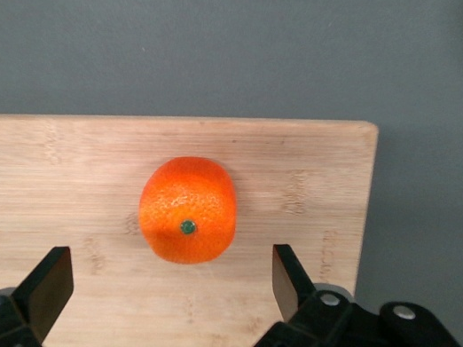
Is the width of the orange above 10 centimetres?

no

How far off is the orange from whoever took this picture? Tell me briefly.

Close to 20.8 centimetres.

